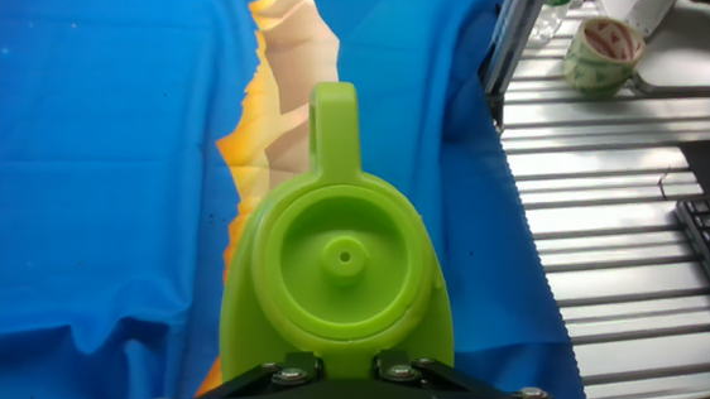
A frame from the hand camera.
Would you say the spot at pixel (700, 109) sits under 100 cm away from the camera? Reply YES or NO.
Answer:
YES
